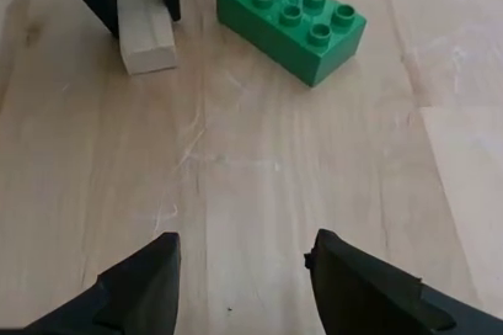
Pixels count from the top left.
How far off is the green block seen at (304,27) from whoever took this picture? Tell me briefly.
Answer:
Depth: 17.1 centimetres.
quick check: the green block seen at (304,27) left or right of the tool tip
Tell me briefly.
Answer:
Pretty sure it's right.
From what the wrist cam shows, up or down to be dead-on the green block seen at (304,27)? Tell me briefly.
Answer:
Up from the camera's view.
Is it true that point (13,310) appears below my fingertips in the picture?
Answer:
Yes.
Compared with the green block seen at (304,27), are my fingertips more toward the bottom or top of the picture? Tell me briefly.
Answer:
The fingertips are nearer the bottom of the picture than the green block seen at (304,27).
